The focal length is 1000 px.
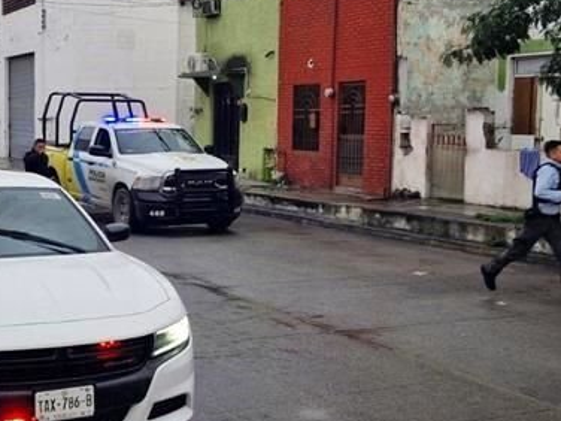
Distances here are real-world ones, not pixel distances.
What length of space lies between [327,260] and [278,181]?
33.4 feet

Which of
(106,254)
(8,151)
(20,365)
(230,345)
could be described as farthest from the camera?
(8,151)

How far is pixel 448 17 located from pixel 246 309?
1154 cm

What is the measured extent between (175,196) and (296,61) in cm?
847

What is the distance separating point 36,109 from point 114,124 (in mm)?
18498

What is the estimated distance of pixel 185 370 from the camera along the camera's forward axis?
5022mm

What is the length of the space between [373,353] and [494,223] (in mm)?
7589

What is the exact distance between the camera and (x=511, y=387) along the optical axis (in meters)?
7.09

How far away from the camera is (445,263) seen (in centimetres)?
1339

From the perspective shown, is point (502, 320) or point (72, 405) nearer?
point (72, 405)

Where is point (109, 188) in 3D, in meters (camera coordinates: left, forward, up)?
(2.84, 16.35, 0.36)

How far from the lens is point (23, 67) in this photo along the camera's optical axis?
35.9 m

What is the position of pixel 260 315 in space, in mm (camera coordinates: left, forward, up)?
(200, 9325, -969)

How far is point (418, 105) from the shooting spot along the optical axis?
64.7 ft

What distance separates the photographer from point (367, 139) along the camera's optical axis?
20468mm

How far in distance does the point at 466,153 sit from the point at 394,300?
27.2 feet

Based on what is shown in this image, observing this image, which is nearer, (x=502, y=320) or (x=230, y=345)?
(x=230, y=345)

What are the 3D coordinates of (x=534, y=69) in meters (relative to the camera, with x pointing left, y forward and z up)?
(-4.57, 18.93, 2.59)

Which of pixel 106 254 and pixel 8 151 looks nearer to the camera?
pixel 106 254

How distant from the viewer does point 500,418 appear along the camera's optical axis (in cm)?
632

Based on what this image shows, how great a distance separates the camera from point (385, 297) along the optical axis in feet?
34.6

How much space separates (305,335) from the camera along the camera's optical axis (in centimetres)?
854

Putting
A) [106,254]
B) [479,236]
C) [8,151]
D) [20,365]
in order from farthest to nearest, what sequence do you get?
[8,151], [479,236], [106,254], [20,365]
